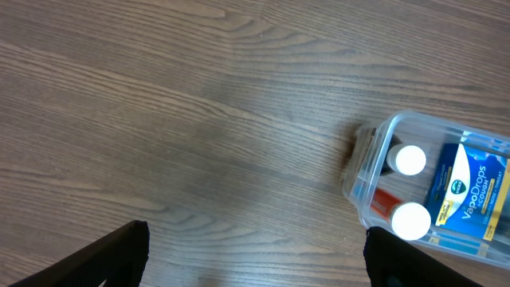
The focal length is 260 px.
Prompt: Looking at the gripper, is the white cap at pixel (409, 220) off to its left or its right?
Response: right

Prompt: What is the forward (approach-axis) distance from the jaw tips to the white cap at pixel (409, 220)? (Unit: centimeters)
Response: 10.7 cm

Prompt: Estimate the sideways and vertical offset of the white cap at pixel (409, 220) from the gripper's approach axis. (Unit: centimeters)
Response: right 13.9 cm, then down 9.1 cm

